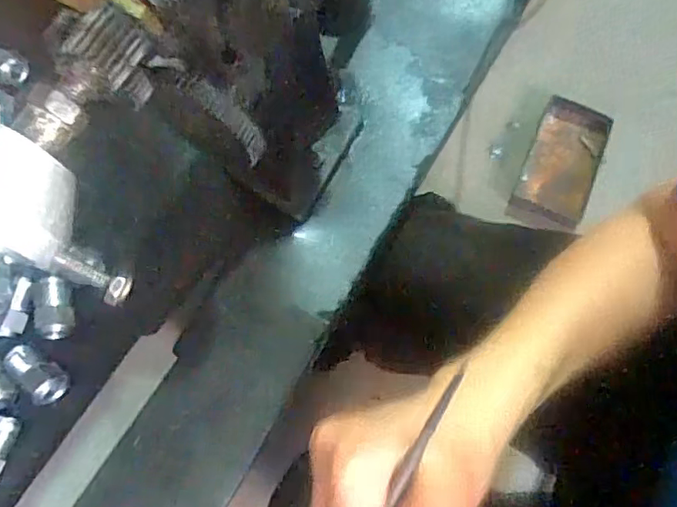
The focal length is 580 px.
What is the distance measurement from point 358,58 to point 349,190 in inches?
3.66

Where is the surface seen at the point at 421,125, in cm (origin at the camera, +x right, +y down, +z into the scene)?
(5.6, -8.5, 38.6)

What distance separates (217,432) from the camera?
0.317 m

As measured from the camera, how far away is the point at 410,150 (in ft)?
1.240

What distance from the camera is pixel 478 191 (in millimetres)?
1011

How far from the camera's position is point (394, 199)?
14.40 inches

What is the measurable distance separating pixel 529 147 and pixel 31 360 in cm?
97.2

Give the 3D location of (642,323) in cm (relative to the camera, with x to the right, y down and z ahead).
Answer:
(18.5, 4.2, 33.9)

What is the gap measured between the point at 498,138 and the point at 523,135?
0.166ft

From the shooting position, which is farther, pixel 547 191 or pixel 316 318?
pixel 547 191

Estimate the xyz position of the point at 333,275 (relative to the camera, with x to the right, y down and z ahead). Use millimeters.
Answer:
(-2, 13, 348)

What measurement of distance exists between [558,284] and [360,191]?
135 millimetres

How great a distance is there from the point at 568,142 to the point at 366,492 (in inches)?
38.07

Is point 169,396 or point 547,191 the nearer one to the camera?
point 169,396

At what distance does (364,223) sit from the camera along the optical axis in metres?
0.359

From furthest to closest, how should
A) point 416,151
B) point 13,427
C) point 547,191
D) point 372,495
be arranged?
point 547,191 → point 416,151 → point 13,427 → point 372,495

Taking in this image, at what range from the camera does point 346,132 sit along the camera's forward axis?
0.374 meters

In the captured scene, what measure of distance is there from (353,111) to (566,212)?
0.722m

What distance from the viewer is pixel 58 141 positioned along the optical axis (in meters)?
0.197

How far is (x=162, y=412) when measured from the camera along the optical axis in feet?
1.043

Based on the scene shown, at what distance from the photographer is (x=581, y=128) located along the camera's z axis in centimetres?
106.1

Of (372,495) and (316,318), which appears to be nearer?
(372,495)

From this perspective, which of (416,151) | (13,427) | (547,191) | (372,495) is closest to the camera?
(372,495)
